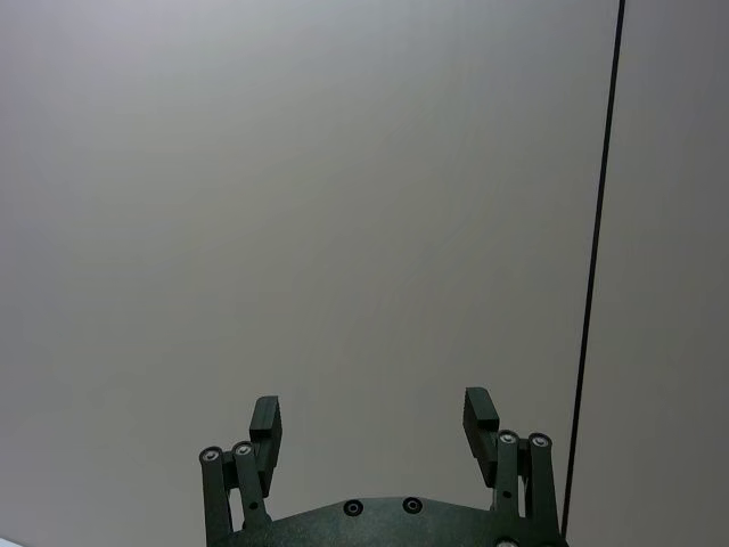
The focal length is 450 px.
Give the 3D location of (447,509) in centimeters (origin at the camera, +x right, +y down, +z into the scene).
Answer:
(2.0, 5.6, 10.5)

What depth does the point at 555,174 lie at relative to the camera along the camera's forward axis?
37.0 centimetres

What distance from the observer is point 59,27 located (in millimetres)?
521

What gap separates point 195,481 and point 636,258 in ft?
1.479

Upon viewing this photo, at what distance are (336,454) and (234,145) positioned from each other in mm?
318

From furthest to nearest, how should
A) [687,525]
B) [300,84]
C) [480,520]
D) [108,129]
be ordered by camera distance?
[108,129]
[300,84]
[687,525]
[480,520]

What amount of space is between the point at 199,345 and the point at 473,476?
28.6cm

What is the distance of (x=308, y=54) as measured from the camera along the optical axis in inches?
17.16

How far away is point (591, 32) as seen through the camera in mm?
364

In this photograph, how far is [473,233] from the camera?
0.386 metres

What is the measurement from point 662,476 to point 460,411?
15.3 cm

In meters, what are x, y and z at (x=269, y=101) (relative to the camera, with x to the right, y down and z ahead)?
(-0.092, -0.172, 0.447)

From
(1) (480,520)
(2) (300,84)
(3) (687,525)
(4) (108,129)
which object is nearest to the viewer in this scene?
(1) (480,520)

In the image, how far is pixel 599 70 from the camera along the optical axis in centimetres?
36.2

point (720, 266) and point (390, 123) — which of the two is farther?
point (390, 123)

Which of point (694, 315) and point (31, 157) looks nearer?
point (694, 315)

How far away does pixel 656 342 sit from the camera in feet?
1.115

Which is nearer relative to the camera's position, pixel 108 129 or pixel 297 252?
pixel 297 252

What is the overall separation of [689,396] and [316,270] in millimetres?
317

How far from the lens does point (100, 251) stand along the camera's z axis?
1.615ft

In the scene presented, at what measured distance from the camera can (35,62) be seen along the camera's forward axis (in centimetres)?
53.0

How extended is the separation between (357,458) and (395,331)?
0.120 m

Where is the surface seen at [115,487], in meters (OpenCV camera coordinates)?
(-0.260, 0.226, 0.470)
